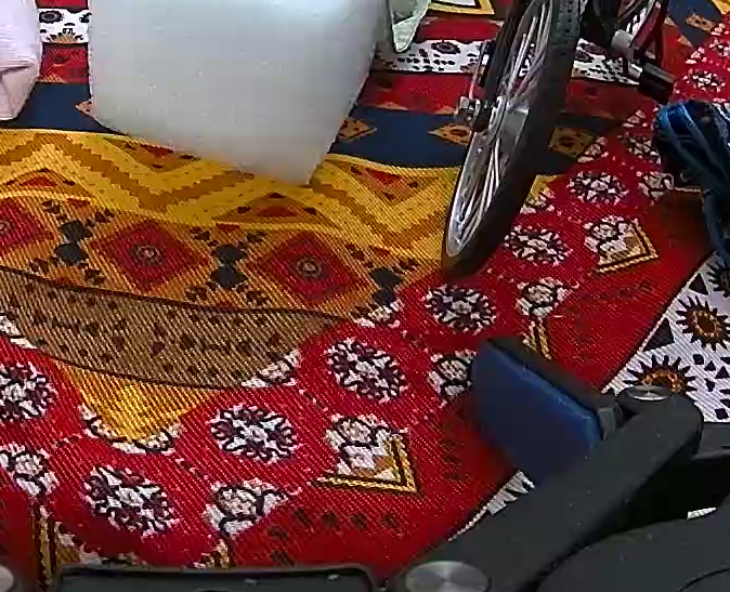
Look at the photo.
How far away from the viewer does pixel (373, 184) sit? Tell me briefly. The camera is 198 millimetres from pixel (373, 184).
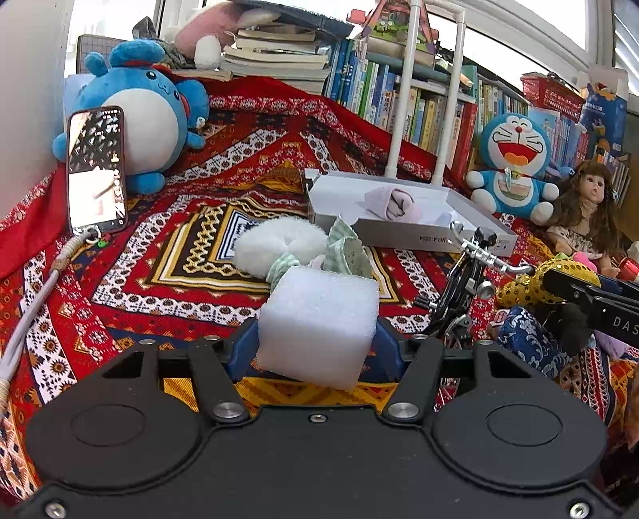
How far away from the viewer does pixel (402, 92) sit? Tell me briefly. The camera is 522 millimetres from pixel (402, 92).
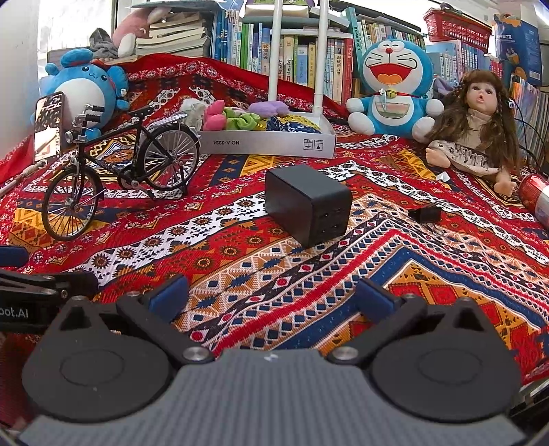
How far away from the viewer does pixel (442, 36) sit? Tell me briefly. The camera is 467 millimetres from pixel (442, 36).
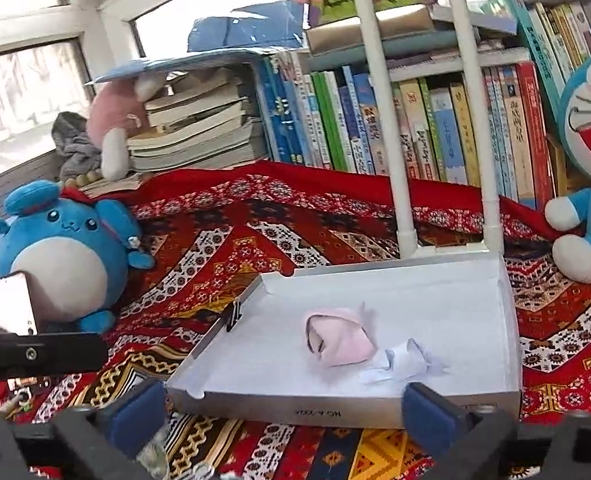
How far away from the viewer does pixel (254, 311) sit? Tell me briefly. The camera is 506 millimetres from pixel (254, 311).
